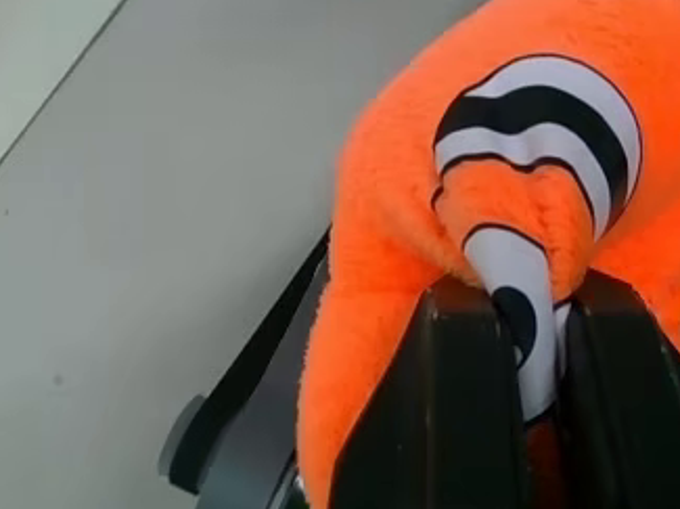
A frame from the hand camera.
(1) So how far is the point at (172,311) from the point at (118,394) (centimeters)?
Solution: 2.7 cm
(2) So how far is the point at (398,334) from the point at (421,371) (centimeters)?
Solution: 2.0 cm
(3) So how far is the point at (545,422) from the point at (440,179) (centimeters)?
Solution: 2.7 cm
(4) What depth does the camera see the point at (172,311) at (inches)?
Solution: 9.7 in
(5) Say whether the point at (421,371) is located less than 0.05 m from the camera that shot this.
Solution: no
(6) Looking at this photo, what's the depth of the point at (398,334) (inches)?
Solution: 3.6 in
